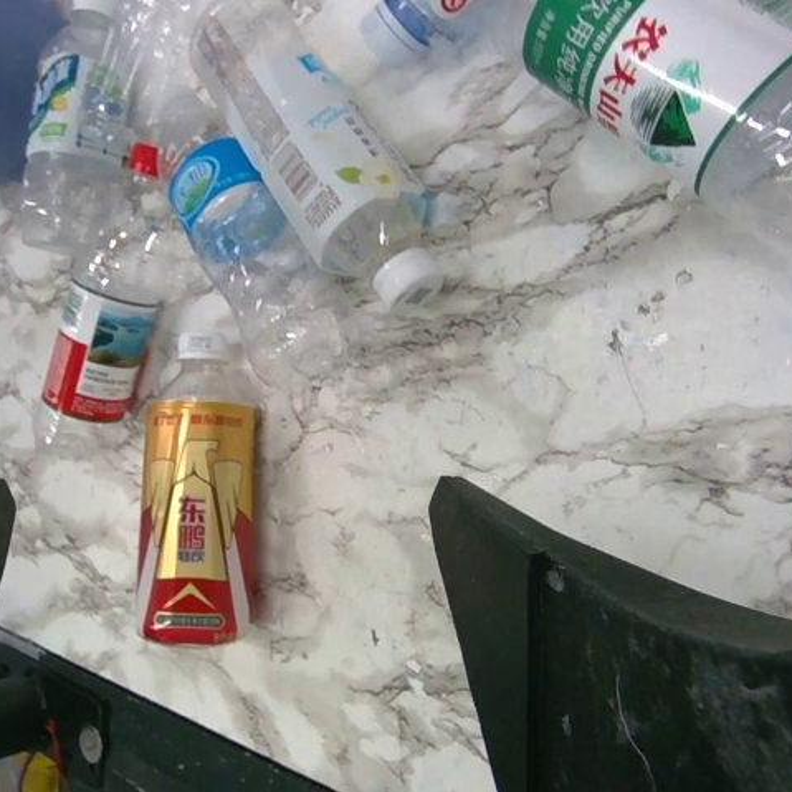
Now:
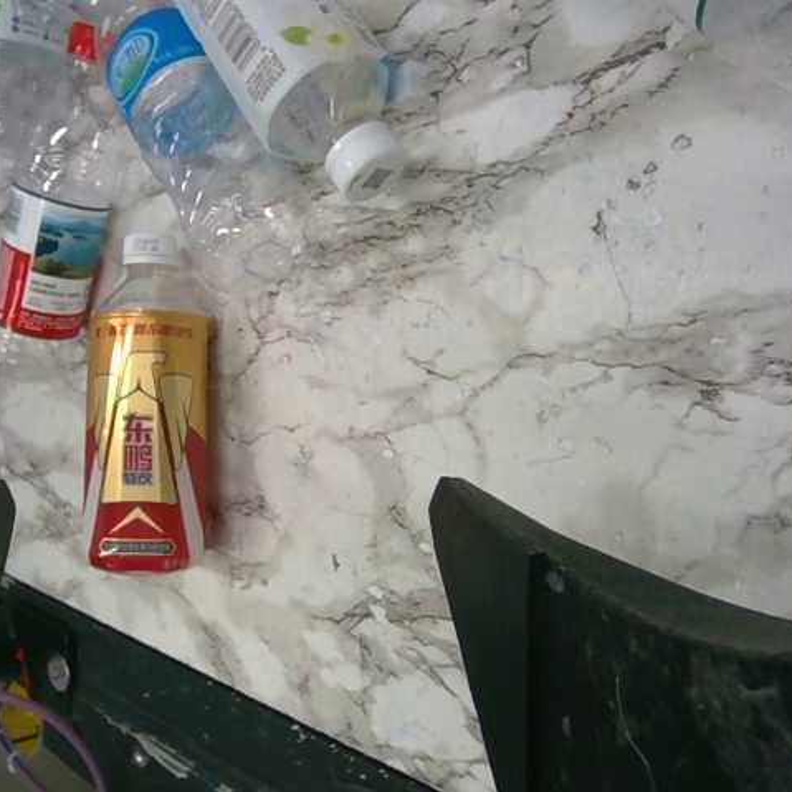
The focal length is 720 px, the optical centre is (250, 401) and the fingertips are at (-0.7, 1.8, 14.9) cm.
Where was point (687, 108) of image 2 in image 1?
[687, 249]
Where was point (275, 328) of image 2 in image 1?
[317, 419]
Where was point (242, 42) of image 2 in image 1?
[301, 176]
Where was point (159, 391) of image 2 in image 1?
[212, 475]
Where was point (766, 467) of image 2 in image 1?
[769, 556]
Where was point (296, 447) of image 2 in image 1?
[337, 529]
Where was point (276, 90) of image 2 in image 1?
[332, 219]
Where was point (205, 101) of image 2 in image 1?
[255, 215]
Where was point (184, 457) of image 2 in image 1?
[233, 536]
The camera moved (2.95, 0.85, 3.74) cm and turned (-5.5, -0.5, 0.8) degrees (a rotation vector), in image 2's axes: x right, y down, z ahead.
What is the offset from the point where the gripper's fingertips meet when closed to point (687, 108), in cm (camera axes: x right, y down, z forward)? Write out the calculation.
In image 1: (687, 249)
Lens distortion: small
Without the rotation = (687, 249) rotated by (5.5, 0.5, -0.8) degrees = (704, 168)
Shift in y = 168 - 108 = 60 px
Pixels from centre = 168 - 401 = -233 px
Depth = (focal length * move down - pixels from centre * move ahead) / shift = (720 * 0.85 - (-233) * 3.74) / 60 = (612 - (-871.42)) / 60 = 1483.42 / 60 = 24.7 cm
Right of the camera ≈ 15.3 cm
Down from the camera ≈ -10.2 cm
Offset = (right, down, depth) - fingertips = (15.3, -10.2, 24.7) - (-0.7, 1.8, 14.9) = (16.0, -12.0, 9.8) cm
Between the fingers? no
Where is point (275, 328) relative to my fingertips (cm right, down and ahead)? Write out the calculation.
In image 1: (317, 419)
Lens distortion: small
Without the rotation = (317, 419) rotated by (5.5, 0.5, -0.8) degrees = (323, 349)
Shift in x = 323 - 275 = 48 px
Pixels from centre = 323 - 250 = 73 px
Depth = (focal length * move right - pixels from centre * move ahead) / shift = (720 * 2.95 - 73 * 3.74) / 48 = (2124 - 273.02) / 48 = 1850.98 / 48 = 38.6 cm
Right of the camera = (x - centre x) * depth / focal length = (275 - 250) * 38.6 / 720 = 1.3 cm
Down from the camera = (y - centre y) * depth / focal length = (328 - 401) * 38.6 / 720 = -3.9 cm
Offset = (right, down, depth) - fingertips = (1.3, -3.9, 38.6) - (-0.7, 1.8, 14.9) = (2.0, -5.7, 23.7) cm
Between the fingers? no
